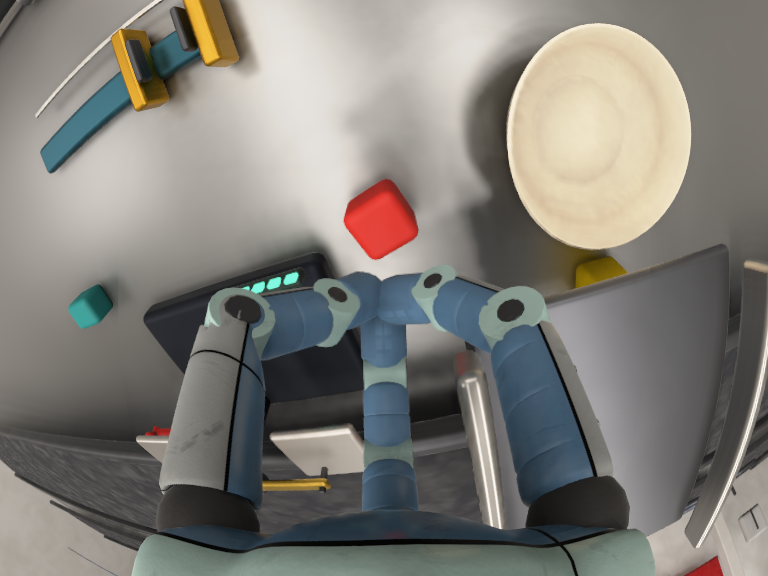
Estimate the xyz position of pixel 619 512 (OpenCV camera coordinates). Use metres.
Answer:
(0.037, 0.036, 0.036)

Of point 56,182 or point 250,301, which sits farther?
point 56,182

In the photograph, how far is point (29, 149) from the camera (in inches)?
6.58

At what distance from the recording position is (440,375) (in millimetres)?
308

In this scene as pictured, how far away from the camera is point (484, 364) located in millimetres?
147

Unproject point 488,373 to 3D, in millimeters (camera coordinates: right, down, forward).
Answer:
(48, 39, 148)

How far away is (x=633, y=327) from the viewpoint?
0.135 metres

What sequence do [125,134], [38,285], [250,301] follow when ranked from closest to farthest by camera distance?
1. [250,301]
2. [125,134]
3. [38,285]

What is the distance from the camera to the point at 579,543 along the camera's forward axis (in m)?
0.031

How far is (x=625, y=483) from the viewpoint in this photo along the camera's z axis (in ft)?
0.511

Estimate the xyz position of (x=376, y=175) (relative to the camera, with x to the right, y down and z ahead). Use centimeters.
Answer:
(-0.5, -7.1, 20.6)

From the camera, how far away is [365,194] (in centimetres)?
19.7

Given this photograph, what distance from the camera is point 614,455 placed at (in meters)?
0.152

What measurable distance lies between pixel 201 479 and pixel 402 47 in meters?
0.210

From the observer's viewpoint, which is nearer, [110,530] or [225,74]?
[225,74]

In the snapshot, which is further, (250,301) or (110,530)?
(110,530)

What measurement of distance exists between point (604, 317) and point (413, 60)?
0.565ft

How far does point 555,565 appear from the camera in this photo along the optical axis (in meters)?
0.026

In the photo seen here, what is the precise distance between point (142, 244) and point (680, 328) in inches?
14.76

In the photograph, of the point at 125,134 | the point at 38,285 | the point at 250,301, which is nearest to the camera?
the point at 250,301

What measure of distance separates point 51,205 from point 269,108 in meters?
0.243

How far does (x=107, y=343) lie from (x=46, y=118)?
0.819 feet

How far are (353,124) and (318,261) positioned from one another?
91 mm
